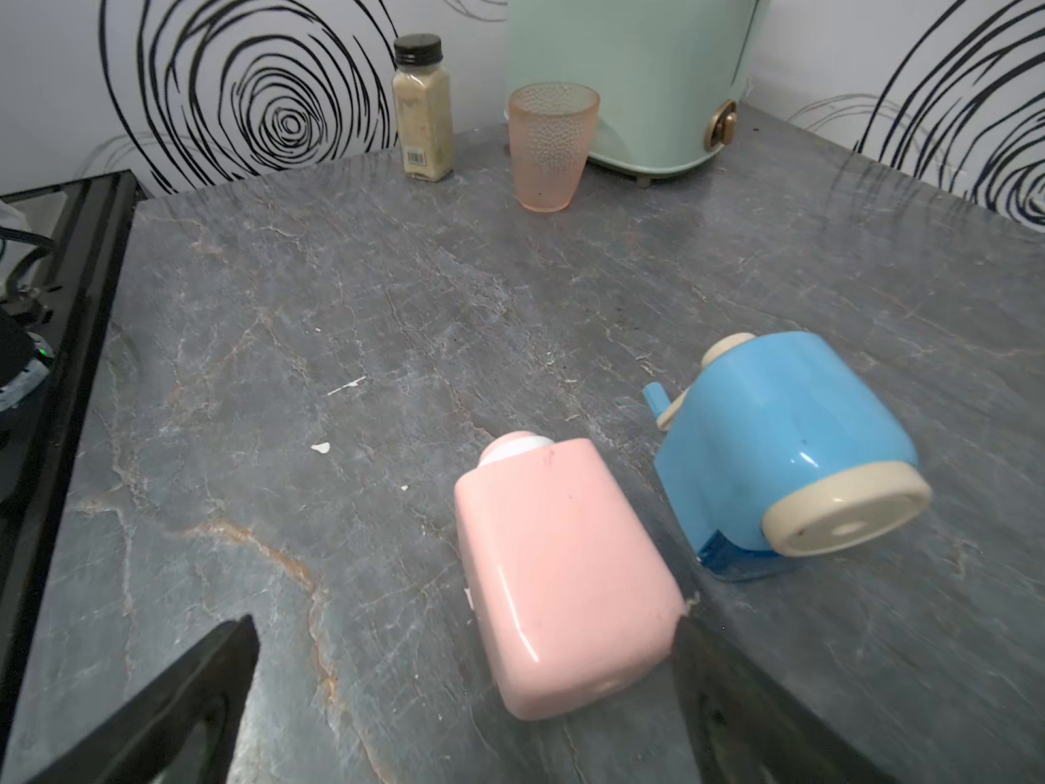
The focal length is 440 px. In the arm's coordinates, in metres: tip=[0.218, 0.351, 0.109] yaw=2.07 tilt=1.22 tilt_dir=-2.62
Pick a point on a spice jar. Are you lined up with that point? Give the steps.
Spice jar: pixel (422, 80)
Where the gripper would land if lowered straight down: (481, 722)
Gap right in the image ≈ -0.040 m
Gap up in the image ≈ 0.420 m
Image right, in the arm's axes = (cos(yaw), sin(yaw)) = (cos(2.07), sin(2.07)) = (-0.479, 0.878)
Image up, in the arm's axes = (-sin(yaw), cos(yaw)) = (-0.878, -0.479)
Move = gap right × image right + gap up × image up = -0.040 × (-0.479, 0.878) + 0.420 × (-0.878, -0.479) = (-0.350, -0.236) m
Goal = tip + move = (0.218, 0.351) + (-0.350, -0.236) = (-0.132, 0.115) m
Length of the move = √((-0.350)² + (-0.236)²) = 0.422 m
Lined up (within 0.02 m)? 0.422 ≥ 0.02, so no
